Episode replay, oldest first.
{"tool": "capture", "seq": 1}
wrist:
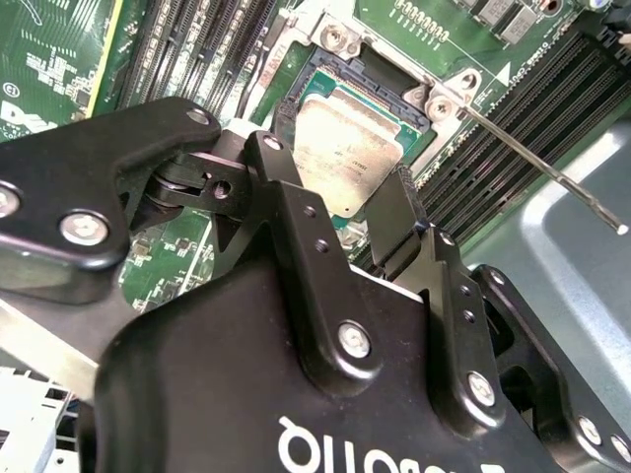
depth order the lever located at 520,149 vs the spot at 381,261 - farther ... spot at 381,261
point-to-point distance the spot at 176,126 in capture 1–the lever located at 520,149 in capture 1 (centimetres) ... 9.9
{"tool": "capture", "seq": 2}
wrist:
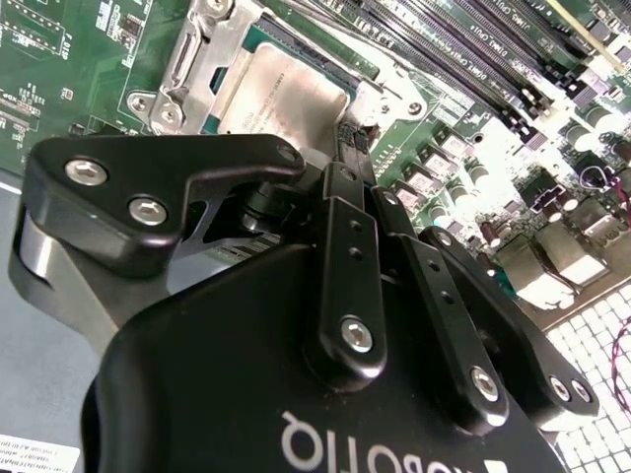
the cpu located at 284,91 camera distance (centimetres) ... 14.5
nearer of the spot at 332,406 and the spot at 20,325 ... spot at 332,406
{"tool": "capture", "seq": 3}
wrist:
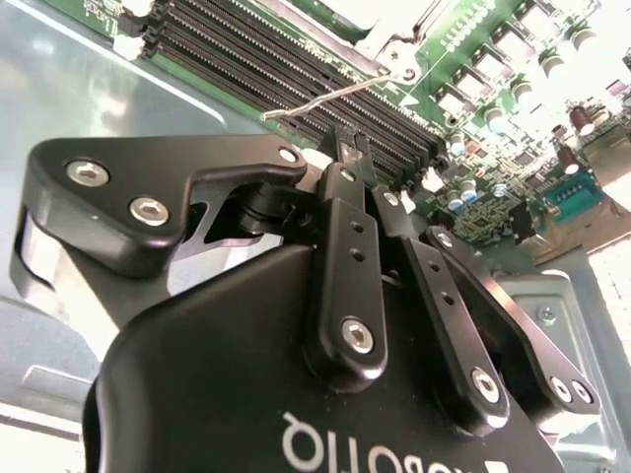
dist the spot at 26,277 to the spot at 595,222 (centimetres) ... 22.8
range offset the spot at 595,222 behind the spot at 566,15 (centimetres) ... 4.6
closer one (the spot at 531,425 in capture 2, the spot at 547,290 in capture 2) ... spot at 531,425 in capture 2
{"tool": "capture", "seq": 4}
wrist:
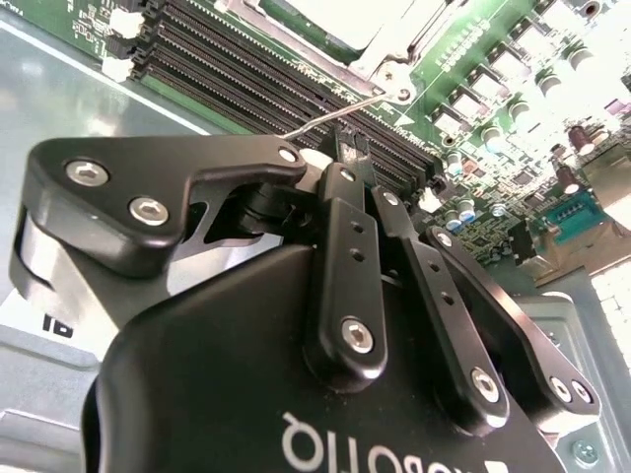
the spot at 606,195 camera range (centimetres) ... 16.6
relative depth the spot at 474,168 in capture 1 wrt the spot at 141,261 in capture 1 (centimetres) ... -2.9
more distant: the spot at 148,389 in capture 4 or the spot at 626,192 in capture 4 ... spot at 626,192 in capture 4
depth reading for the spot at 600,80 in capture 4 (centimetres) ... 15.3
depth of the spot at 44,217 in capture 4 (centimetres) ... 7.0
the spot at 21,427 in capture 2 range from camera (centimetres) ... 12.2
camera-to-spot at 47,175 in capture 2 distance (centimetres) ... 6.9
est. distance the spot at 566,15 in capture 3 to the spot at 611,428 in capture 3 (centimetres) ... 15.7
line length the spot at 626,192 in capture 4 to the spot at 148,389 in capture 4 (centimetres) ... 18.8
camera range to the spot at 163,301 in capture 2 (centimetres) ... 6.7
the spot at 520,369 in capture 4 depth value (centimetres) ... 9.7
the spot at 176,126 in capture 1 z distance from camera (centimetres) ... 9.8
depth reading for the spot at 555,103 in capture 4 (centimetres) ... 16.2
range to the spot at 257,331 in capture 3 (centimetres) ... 7.0
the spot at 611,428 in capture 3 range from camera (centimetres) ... 14.7
